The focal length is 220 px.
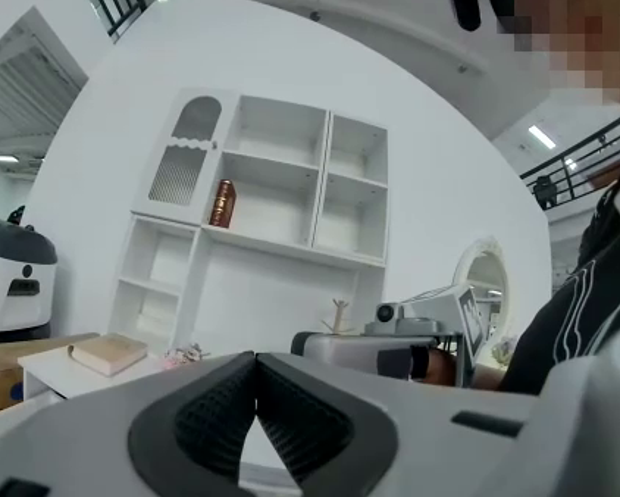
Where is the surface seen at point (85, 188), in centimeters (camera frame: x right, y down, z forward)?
(-123.5, -35.2, 81.7)

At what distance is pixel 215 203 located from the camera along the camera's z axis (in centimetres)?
81.3

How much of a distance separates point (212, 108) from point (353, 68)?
1.156 m

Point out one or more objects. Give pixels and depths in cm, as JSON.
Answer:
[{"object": "desk", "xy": [65, 377], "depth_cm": 27.3}, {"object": "book", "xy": [109, 353], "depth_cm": 42.2}]

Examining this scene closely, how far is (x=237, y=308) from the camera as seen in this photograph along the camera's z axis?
922 mm

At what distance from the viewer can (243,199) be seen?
39.64 inches

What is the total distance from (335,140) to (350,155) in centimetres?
13.2

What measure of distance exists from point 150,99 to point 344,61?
1371 mm

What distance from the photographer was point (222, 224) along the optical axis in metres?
0.865

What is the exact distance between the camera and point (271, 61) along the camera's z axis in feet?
4.009

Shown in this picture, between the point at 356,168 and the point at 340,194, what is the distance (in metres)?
0.263

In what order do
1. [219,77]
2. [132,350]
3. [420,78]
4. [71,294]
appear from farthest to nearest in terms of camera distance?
[420,78] → [219,77] → [71,294] → [132,350]

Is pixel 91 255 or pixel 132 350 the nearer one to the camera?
pixel 132 350

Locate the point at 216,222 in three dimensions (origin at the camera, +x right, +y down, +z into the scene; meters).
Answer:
(-0.362, -0.103, 0.812)

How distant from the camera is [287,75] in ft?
3.999

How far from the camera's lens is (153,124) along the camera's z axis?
969 mm

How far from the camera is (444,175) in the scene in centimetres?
134.6

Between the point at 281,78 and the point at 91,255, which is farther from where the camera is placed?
the point at 281,78
